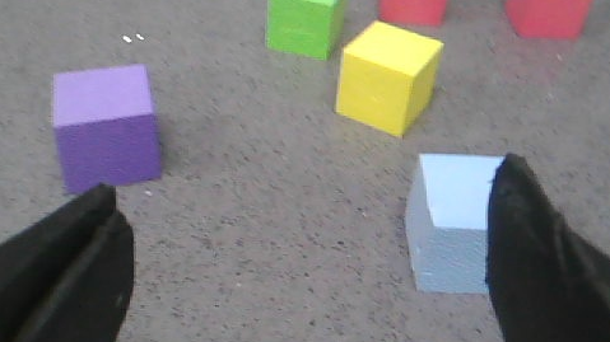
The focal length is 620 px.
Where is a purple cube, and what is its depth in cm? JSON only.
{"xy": [103, 118], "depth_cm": 39.7}
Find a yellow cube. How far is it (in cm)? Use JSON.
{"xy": [390, 64], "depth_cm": 46.9}
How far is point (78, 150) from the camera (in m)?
0.40
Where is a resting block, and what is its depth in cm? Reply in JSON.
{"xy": [446, 210], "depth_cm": 35.6}
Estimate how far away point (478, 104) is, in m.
0.54
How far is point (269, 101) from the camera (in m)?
0.52
